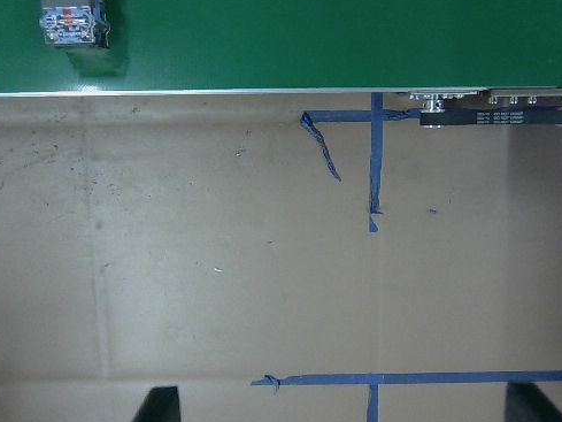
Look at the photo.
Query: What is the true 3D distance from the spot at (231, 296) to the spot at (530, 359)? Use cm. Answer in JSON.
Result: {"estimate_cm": 27.9}
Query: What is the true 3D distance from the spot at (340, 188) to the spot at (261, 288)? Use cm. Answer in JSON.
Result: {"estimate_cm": 11.4}
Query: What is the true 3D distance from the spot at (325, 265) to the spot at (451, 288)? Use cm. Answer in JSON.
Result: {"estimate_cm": 11.4}
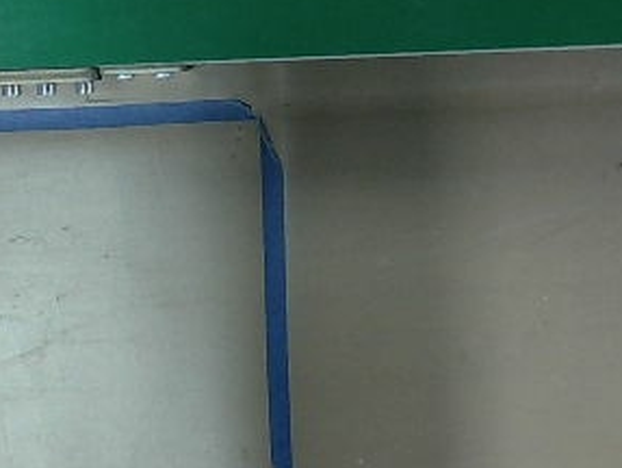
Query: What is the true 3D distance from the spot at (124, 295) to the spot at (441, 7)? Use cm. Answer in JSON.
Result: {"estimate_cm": 19.2}
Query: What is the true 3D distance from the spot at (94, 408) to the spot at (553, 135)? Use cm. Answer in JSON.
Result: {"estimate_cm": 24.7}
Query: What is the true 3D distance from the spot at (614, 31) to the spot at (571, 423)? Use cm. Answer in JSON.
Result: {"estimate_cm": 19.5}
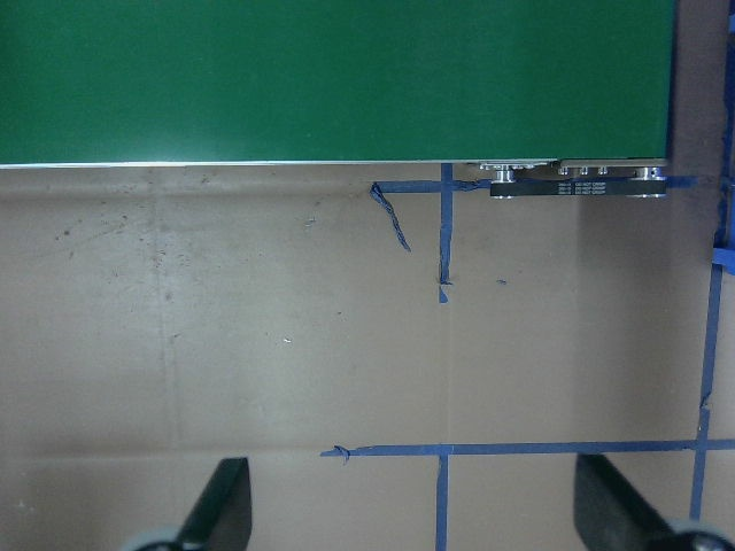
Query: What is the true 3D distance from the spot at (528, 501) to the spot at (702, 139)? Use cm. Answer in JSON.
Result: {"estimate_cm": 35.5}
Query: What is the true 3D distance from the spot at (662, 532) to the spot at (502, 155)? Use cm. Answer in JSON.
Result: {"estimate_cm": 30.8}
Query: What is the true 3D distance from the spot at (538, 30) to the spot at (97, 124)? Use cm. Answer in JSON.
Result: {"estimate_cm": 31.8}
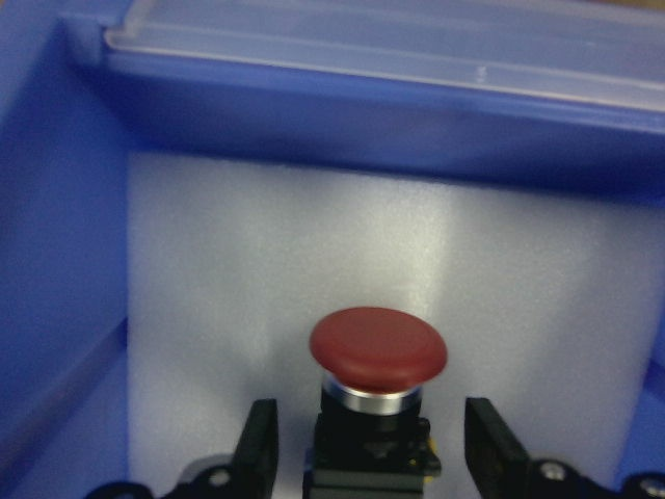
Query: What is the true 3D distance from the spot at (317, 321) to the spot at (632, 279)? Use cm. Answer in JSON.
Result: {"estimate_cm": 10.6}
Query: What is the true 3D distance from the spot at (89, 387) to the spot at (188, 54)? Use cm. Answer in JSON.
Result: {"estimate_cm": 9.3}
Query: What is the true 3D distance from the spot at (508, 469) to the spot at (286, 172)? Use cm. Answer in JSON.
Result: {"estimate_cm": 10.0}
